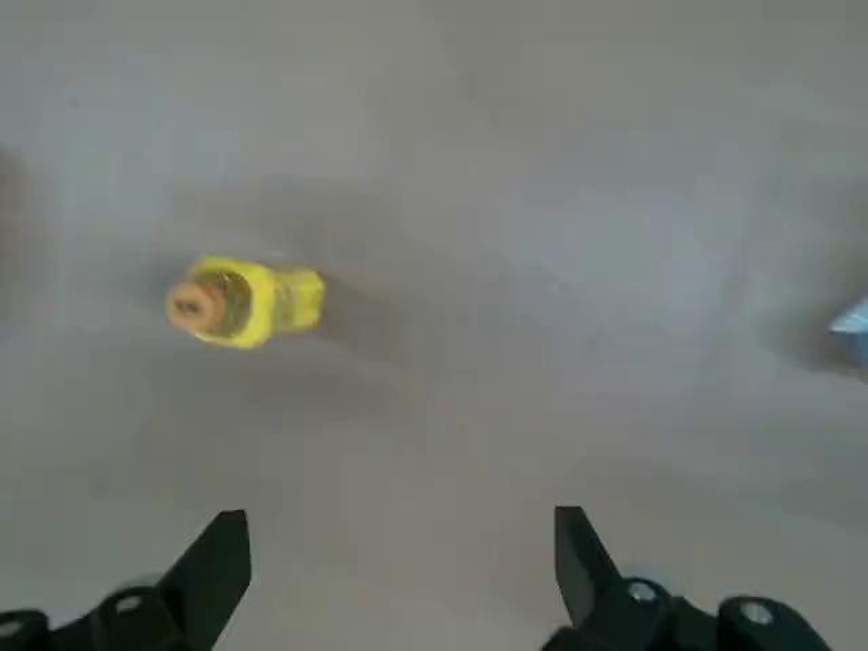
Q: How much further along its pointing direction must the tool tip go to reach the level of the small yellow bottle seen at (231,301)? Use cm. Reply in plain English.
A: Moving straight along its axis, the tool tip reaches the level of the small yellow bottle seen at (231,301) after 18.6 cm.
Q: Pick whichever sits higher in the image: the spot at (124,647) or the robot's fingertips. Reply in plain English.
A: The robot's fingertips are higher in the image.
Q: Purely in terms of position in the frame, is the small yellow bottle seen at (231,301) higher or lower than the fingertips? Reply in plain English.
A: The small yellow bottle seen at (231,301) is higher in the frame.
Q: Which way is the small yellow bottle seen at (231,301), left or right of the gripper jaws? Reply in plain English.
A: To reach the small yellow bottle seen at (231,301), the hand has to go left.
